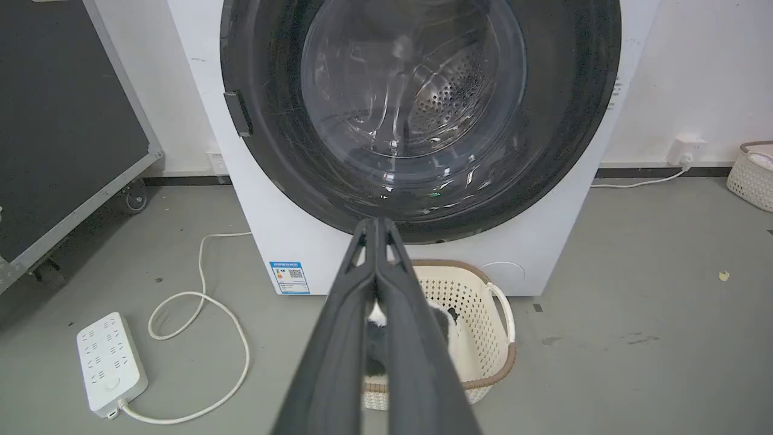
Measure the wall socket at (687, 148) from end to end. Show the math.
Real size ≈ 11.3 cm
Endpoints: (679, 165), (694, 135)
Size in the image = √((694 - 679)² + (165 - 135)²) = 34 px
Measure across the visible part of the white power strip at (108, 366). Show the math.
Real size ≈ 11.0 cm
Endpoints: (83, 376), (137, 356)
Size in the image = √((137 - 83)² + (376 - 356)²) = 58 px
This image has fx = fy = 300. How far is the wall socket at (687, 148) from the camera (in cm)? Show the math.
Depth = focal length × real size / size in the image = 300 × 11.3 / 34 = 99.7 cm
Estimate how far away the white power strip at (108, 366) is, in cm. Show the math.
Depth = focal length × real size / size in the image = 300 × 11.0 / 58 = 56.9 cm
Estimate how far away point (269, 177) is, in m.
0.458
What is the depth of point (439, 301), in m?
0.619
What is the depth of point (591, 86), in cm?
34.2
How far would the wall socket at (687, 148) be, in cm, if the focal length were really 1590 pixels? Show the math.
Depth = focal length × real size / size in the image = 1590 × 11.3 / 34 = 528.4 cm
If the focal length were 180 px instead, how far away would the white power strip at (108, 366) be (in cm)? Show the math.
Depth = focal length × real size / size in the image = 180 × 11.0 / 58 = 34.1 cm
